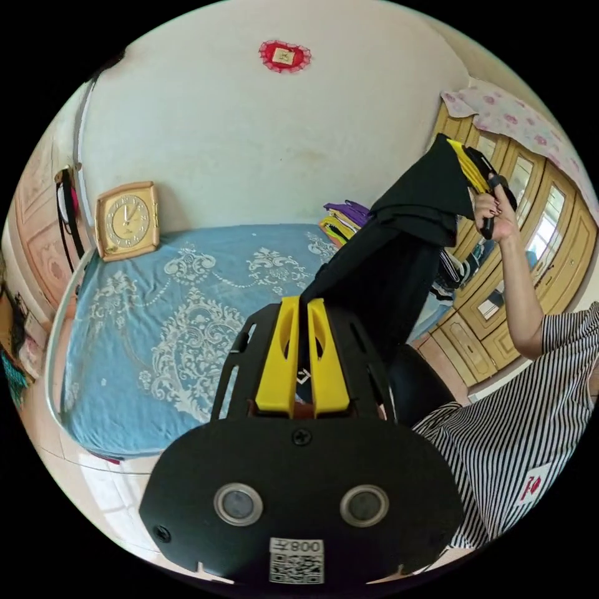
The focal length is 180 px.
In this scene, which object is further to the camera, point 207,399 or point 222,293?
point 222,293

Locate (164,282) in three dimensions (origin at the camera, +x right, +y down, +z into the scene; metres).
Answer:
(-0.540, -0.082, 0.570)

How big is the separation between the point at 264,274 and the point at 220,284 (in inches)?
7.39

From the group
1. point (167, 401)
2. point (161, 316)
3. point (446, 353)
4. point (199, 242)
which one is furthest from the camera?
point (446, 353)

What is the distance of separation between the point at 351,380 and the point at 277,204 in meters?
1.109

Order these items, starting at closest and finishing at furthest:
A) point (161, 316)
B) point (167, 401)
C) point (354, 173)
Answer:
point (167, 401)
point (161, 316)
point (354, 173)

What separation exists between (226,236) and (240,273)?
0.305m

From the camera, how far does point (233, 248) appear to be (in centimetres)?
78.9

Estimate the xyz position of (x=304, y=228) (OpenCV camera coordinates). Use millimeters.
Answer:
(24, -494, 1088)

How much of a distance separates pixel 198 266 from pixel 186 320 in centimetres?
27.3

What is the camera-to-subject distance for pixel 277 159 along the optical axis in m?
0.755

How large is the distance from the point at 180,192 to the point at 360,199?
1.218 meters

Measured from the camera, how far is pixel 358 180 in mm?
1031

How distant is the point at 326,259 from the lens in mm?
907

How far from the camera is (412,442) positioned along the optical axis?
4.1 cm

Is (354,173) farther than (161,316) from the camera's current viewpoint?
Yes

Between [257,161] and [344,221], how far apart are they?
583 millimetres

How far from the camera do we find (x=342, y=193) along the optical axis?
3.533 ft

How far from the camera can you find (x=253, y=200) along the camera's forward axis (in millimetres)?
881

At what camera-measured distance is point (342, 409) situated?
6.1 cm

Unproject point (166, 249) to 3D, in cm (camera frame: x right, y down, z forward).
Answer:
(-65.3, -26.6, 68.7)

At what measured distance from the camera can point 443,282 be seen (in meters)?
0.791
